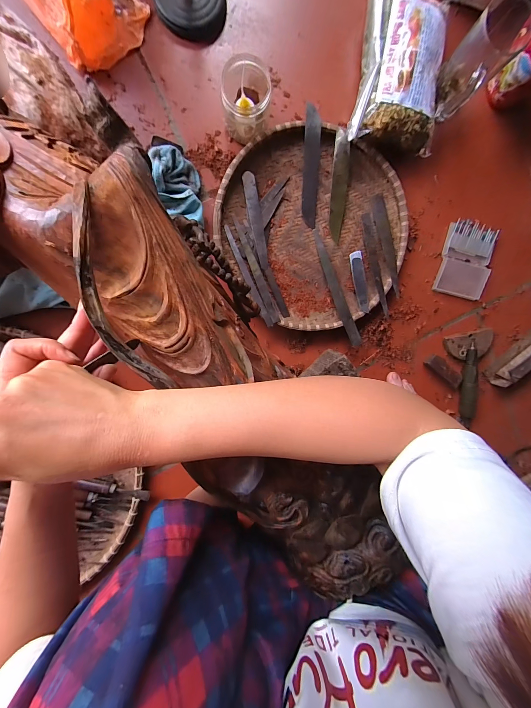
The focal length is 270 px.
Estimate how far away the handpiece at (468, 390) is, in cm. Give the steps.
Endpoints: (472, 340), (466, 428)
True size ≈ 18.0 cm
Size in pixels = √((472 - 466)² + (428 - 340)²) = 88 px
Depth = focal length × true size / size in pixels = 270 × 18.0 / 88 = 55.2 cm
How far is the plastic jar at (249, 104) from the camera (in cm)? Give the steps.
Endpoints: (244, 53), (244, 145)
True size ≈ 14.0 cm
Size in pixels = 145 - 53 = 92 px
Depth = focal length × true size / size in pixels = 270 × 14.0 / 92 = 41.1 cm
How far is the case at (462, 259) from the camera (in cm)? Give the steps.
Endpoints: (476, 221), (456, 297)
True size ≈ 15.3 cm
Size in pixels = √((476 - 456)² + (297 - 221)²) = 79 px
Depth = focal length × true size / size in pixels = 270 × 15.3 / 79 = 52.3 cm
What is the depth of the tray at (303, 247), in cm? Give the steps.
Endpoints: (301, 120), (301, 331)
True size ≈ 37.5 cm
Size in pixels = 331 - 120 = 211 px
Depth = focal length × true size / size in pixels = 270 × 37.5 / 211 = 48.0 cm
